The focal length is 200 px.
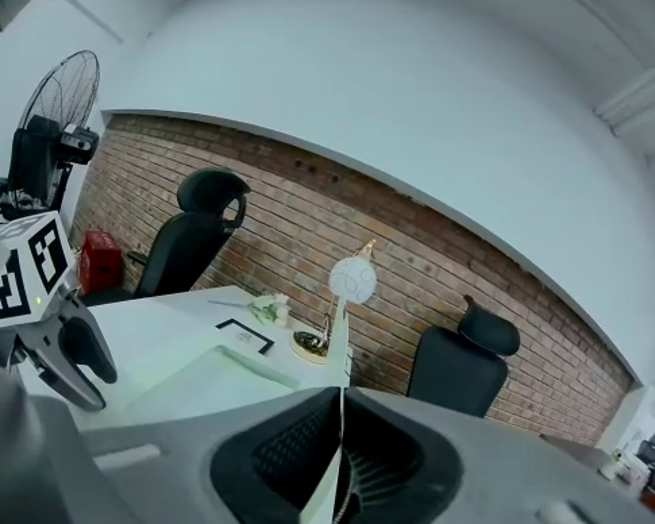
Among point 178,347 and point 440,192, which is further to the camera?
point 440,192

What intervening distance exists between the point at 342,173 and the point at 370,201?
18.0 cm

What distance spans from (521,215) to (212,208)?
113.8 centimetres

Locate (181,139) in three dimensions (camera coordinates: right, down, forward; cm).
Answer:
(-89.0, -76.6, 105.6)

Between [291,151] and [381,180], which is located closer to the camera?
[381,180]

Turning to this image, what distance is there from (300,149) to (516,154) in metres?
0.947

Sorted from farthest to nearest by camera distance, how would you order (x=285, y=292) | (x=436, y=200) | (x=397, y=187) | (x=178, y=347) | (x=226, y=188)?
(x=285, y=292)
(x=397, y=187)
(x=436, y=200)
(x=226, y=188)
(x=178, y=347)

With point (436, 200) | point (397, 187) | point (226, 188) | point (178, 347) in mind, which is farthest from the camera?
point (397, 187)

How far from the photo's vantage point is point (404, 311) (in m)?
0.818

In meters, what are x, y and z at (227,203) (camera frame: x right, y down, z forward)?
(-0.349, -0.211, 0.691)

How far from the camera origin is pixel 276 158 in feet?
3.086

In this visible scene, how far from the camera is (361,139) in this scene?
0.739 metres

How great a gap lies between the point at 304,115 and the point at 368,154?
12.86 inches

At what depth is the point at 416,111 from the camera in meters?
0.706

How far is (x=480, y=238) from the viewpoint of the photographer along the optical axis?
0.773 m

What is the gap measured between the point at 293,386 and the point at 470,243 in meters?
0.871

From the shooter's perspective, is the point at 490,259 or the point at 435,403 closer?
the point at 435,403

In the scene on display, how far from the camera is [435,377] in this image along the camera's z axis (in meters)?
0.573

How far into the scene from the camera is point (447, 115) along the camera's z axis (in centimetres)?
68.4

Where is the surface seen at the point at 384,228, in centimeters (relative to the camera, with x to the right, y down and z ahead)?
(23.6, -14.2, 84.7)

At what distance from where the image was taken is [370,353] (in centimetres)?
83.0

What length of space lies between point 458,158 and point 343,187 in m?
0.478

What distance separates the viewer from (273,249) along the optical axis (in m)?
0.922
